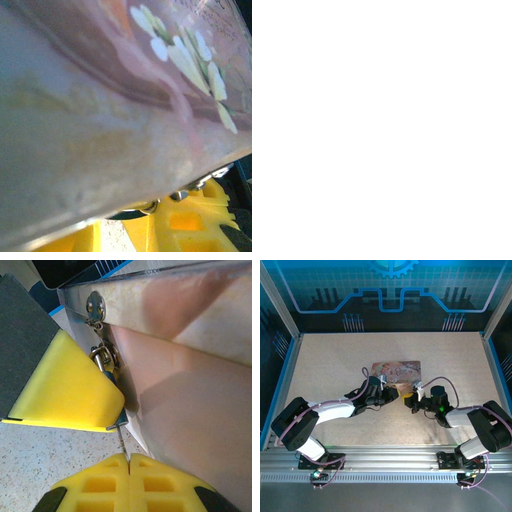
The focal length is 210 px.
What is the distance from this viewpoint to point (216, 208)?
0.120m

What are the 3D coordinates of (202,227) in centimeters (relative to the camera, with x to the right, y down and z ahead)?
(2.3, 3.0, 6.1)

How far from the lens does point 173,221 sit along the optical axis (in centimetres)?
7.0

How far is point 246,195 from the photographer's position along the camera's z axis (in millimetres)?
135

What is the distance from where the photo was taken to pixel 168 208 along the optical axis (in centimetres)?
7.2

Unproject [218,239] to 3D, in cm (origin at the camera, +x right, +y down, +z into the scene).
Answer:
(2.5, 3.1, 5.5)

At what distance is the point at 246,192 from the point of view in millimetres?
136

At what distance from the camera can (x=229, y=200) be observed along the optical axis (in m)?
0.132

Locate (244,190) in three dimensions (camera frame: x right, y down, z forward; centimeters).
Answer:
(7.9, 4.3, 13.6)

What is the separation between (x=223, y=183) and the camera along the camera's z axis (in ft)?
0.456

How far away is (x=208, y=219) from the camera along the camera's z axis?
0.215 ft

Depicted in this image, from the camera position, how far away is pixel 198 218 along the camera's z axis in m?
0.066

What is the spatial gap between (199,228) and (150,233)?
1.5 cm
